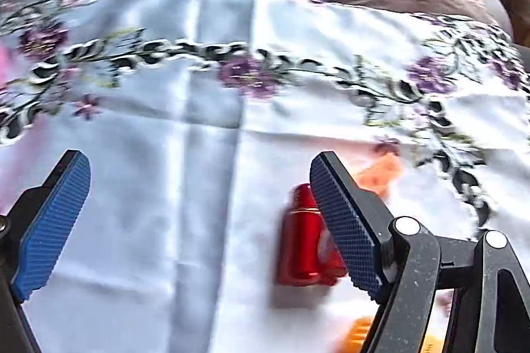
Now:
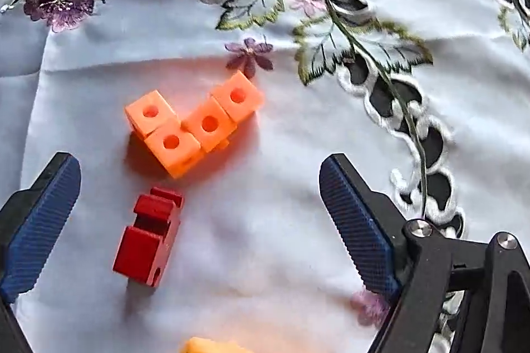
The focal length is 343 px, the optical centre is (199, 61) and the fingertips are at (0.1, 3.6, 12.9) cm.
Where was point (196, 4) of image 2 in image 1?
[350, 104]
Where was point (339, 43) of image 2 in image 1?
[435, 145]
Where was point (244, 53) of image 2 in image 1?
[383, 142]
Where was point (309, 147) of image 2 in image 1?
[417, 206]
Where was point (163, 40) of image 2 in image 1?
[331, 125]
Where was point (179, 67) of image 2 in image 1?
[343, 144]
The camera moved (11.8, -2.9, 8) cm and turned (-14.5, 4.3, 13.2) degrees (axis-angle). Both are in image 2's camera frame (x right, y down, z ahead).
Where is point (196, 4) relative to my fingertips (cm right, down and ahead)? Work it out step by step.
Same point in image 1: (350, 104)
Lens distortion: too large to triangulate
Depth by eye ≈ 22.2 cm
Right of the camera = (x - centre x) * depth / focal length = (196 - 199) * 22.2 / 343 = -0.2 cm
Down from the camera = (y - centre y) * depth / focal length = (4 - 61) * 22.2 / 343 = -3.7 cm
Offset = (right, down, depth) - fingertips = (-0.2, -3.7, 22.2) - (0.1, 3.6, 12.9) = (-0.3, -7.3, 9.3) cm
Is that point where the fingertips would close? no
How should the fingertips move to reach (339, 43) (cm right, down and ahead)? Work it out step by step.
Same point in image 1: (435, 145)
Lens distortion: too large to triangulate
Depth by eye ≈ 19.6 cm
Right of the camera ≈ 8.5 cm
Down from the camera ≈ -1.1 cm
Offset = (right, down, depth) - fingertips = (8.5, -1.1, 19.6) - (0.1, 3.6, 12.9) = (8.4, -4.7, 6.7) cm
Is that point where the fingertips would close? no
